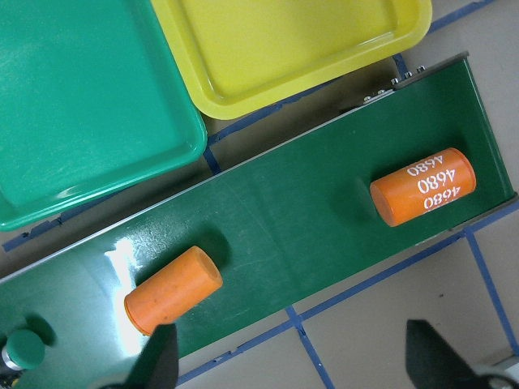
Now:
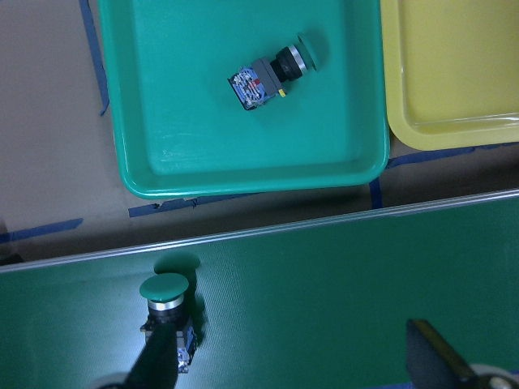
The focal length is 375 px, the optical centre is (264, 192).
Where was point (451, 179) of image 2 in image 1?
[272, 135]
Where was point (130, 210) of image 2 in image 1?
[4, 245]
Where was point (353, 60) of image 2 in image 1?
[154, 58]
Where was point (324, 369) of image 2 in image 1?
[202, 324]
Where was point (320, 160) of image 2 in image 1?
[157, 150]
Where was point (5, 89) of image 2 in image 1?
out of view
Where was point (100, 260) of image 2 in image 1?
out of view
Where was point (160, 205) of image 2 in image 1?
[29, 233]
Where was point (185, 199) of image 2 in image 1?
[50, 220]
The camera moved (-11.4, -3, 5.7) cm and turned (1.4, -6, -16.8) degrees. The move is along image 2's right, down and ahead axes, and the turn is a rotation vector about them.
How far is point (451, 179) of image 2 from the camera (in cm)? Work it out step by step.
Same point in image 1: (272, 135)
Lens distortion: small
Without the rotation = (272, 135) rotated by (-1.4, 6, 16.8) degrees = (326, 154)
Disparity in x = 326 - 451 = -125 px
Pixels from centre = 326 - 264 = 62 px
Depth = (focal length * move right - pixels from centre * move ahead) / disparity = (375 * (-11.4) - 62 * 5.7) / (-125) = (-4275 - 353.4) / (-125) = -4628.4 / (-125) = 37.0 cm
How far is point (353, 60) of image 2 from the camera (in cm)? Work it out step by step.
Same point in image 1: (154, 58)
Lens distortion: small
Without the rotation = (154, 58) rotated by (-1.4, 6, 16.8) degrees = (236, 51)
Disparity in x = 236 - 353 = -117 px
Pixels from centre = 236 - 264 = -28 px
Depth = (focal length * move right - pixels from centre * move ahead) / disparity = (375 * (-11.4) - (-28) * 5.7) / (-117) = (-4275 - (-159.6)) / (-117) = -4115.4 / (-117) = 35.2 cm
